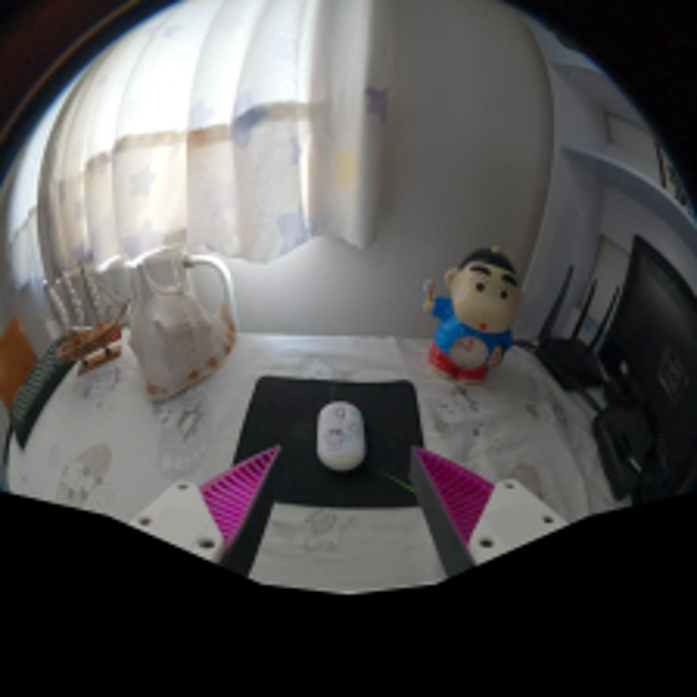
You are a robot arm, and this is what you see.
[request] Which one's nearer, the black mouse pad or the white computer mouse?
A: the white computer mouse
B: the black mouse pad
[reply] A
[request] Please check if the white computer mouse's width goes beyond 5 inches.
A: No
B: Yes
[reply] A
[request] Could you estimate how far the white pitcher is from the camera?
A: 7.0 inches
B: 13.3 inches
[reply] B
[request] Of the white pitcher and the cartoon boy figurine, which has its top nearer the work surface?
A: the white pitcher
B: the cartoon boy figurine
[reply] A
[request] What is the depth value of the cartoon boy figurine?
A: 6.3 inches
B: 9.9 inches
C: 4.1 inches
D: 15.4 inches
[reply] D
